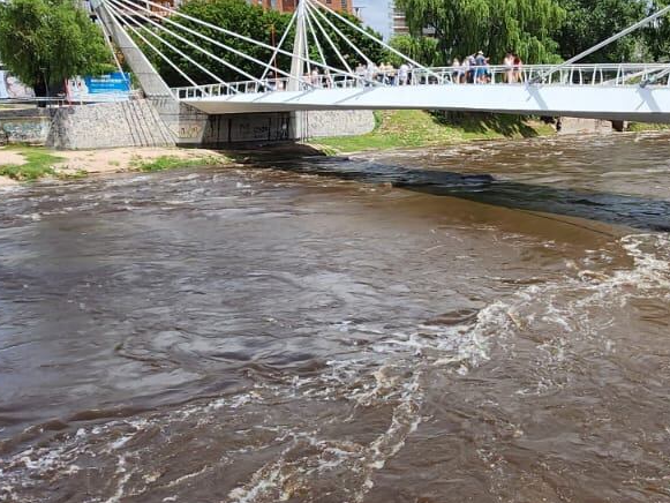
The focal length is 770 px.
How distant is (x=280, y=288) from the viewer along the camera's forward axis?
52.0ft

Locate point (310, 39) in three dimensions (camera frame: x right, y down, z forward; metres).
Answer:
(-1.02, -12.97, 49.82)

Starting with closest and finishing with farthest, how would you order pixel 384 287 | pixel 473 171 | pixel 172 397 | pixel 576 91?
pixel 172 397 < pixel 384 287 < pixel 576 91 < pixel 473 171

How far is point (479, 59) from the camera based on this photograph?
35010mm

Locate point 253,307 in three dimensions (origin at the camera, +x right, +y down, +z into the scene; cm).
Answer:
(-138, 106, 1452)

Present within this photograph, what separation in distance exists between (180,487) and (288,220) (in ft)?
52.8

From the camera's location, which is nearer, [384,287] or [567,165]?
[384,287]

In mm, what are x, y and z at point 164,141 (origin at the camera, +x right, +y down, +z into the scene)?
(-7582, -5044, 38862)

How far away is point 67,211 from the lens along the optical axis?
1021 inches

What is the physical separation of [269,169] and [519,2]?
2515cm

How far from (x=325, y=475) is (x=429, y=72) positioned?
71.5ft

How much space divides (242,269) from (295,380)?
23.7ft

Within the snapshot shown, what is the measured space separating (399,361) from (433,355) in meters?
0.54

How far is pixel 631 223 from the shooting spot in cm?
2168

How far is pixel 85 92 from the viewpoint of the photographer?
168 feet

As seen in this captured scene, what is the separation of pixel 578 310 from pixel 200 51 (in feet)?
104

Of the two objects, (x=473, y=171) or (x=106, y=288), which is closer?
(x=106, y=288)

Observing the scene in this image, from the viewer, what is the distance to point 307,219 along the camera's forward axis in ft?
78.0

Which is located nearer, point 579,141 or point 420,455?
point 420,455

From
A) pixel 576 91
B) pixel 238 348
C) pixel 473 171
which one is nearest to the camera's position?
pixel 238 348

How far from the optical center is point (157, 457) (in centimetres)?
859

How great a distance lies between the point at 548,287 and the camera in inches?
593

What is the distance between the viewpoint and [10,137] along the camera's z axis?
36.2 meters
